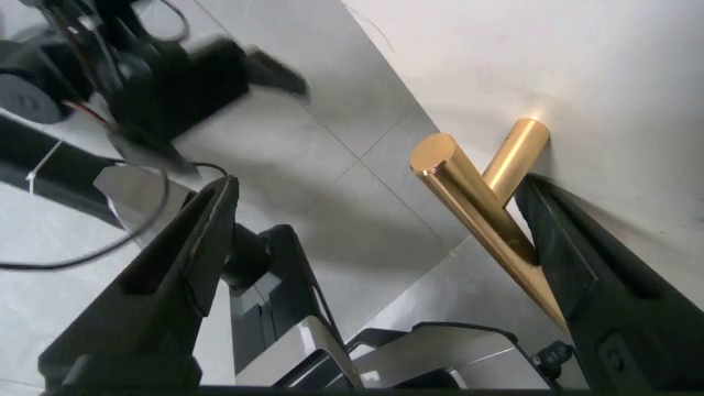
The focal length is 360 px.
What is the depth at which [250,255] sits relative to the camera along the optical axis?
711 millimetres
